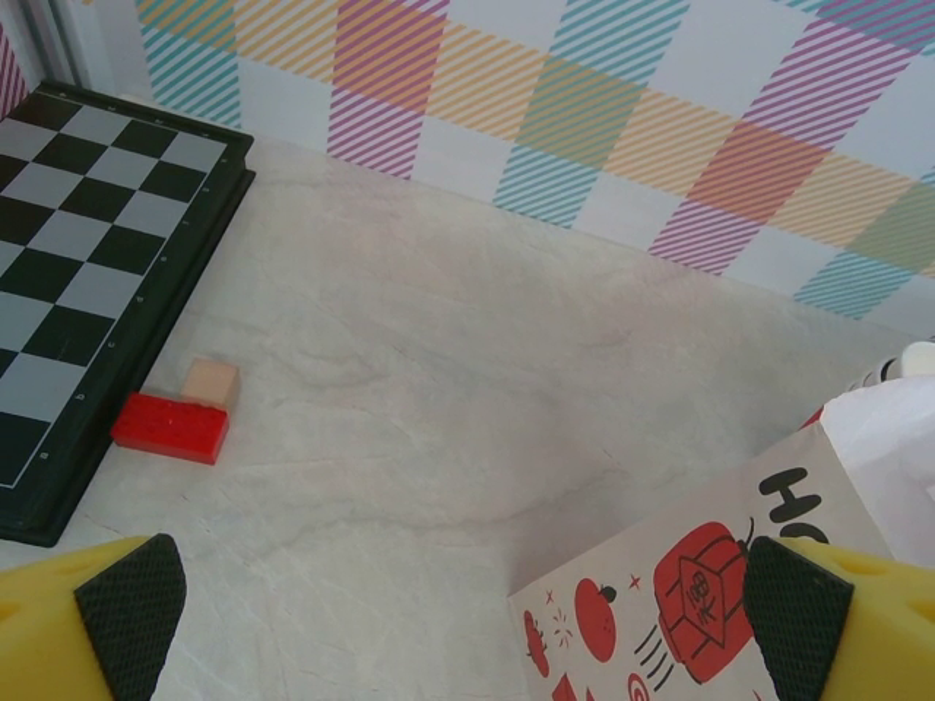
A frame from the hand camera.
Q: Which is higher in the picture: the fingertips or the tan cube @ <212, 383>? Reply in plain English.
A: In the picture, the tan cube @ <212, 383> appears higher than the fingertips.
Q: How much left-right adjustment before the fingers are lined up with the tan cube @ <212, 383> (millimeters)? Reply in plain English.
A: The TCP must translate sideways to align with the tan cube @ <212, 383>, by 165 mm to the left.
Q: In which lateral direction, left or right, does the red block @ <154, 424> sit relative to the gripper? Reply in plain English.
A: From the hand's current position, the red block @ <154, 424> is to the left.
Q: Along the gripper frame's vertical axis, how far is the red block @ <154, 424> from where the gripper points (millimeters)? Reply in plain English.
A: The gripper's vertical error to the red block @ <154, 424>, expressed in its own frame, is 130 mm down.
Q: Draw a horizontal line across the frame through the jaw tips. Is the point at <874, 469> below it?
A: No.
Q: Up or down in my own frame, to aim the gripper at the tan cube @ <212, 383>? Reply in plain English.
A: In the gripper's own frame, pointing straight at the tan cube @ <212, 383> requires the gripper to move down.
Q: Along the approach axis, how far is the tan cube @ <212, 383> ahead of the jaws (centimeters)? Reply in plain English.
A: In the gripper's forward direction, the gap from the tips to the tan cube @ <212, 383> measures 27 cm.
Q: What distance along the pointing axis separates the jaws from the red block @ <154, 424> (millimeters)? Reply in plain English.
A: To be level with the red block @ <154, 424>, the gripper must still advance 241 mm.
